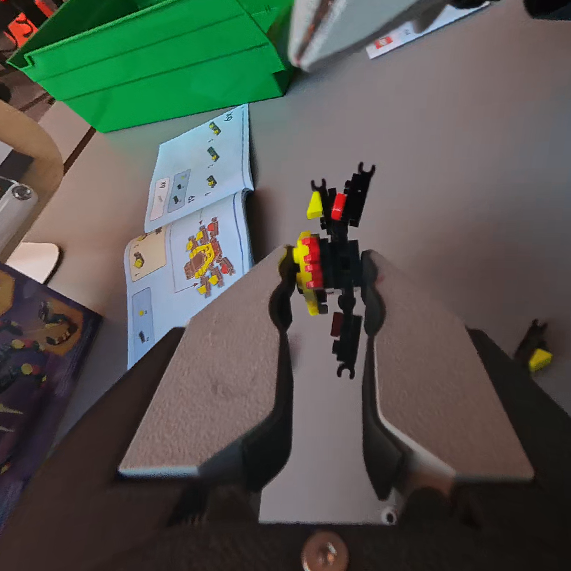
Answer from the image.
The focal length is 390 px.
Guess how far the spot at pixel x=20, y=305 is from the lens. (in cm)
Looks like 26.0 centimetres.
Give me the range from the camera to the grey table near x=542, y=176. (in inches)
7.9 inches from the camera.
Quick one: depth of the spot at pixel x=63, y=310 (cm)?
That's 28.3 centimetres.
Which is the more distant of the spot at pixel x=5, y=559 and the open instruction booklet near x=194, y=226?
The open instruction booklet near x=194, y=226 sits farther back.
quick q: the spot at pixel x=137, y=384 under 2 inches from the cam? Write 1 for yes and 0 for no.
0
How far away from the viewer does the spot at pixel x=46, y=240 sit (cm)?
Roughly 42.0 centimetres from the viewpoint.
